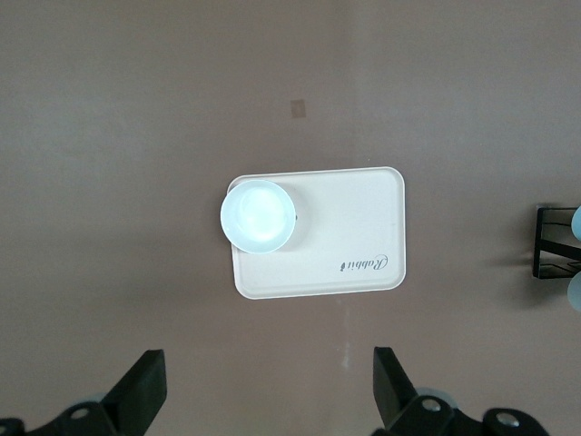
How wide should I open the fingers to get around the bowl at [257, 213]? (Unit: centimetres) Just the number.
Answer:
12.0
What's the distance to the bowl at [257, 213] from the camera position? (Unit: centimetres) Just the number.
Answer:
59.4
